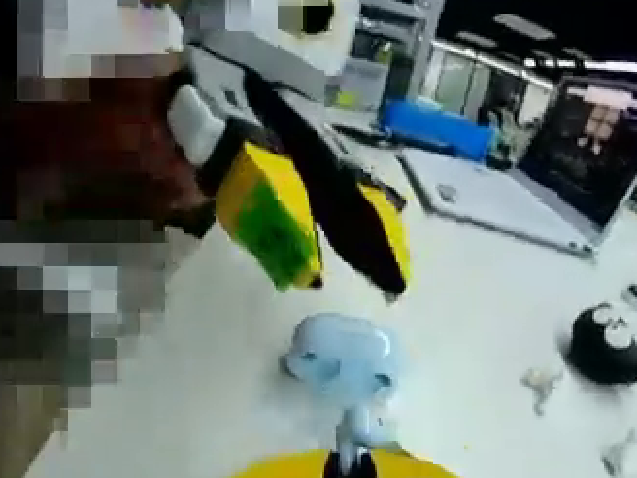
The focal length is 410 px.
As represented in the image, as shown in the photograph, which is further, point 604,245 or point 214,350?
point 604,245

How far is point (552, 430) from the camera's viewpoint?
17.4 centimetres

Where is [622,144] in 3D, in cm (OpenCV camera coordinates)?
(42.5, -14.1, 45.2)

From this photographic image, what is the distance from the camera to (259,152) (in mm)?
137

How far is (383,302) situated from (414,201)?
0.825ft

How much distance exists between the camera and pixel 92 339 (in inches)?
6.65

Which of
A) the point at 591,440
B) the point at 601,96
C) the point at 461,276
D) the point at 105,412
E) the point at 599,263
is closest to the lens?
the point at 105,412

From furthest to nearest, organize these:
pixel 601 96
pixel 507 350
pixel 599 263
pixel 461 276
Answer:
pixel 601 96
pixel 599 263
pixel 461 276
pixel 507 350

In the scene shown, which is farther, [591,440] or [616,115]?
[616,115]

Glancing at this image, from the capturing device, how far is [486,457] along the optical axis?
154 millimetres

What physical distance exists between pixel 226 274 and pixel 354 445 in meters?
0.156

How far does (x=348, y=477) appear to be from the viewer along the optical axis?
10.6cm

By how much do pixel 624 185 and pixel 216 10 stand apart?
52.0 centimetres

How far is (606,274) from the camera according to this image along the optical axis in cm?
42.4

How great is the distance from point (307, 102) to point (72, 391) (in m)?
0.181

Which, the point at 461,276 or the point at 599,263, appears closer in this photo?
the point at 461,276

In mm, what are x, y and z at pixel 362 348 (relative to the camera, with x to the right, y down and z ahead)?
(19, 48, 173)

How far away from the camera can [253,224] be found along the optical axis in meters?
0.132

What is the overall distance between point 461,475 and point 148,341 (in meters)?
0.154

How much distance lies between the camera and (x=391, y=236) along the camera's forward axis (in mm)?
151

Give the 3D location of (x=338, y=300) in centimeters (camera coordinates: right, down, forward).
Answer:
(1.2, 3.8, 25.1)

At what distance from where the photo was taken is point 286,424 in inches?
6.11
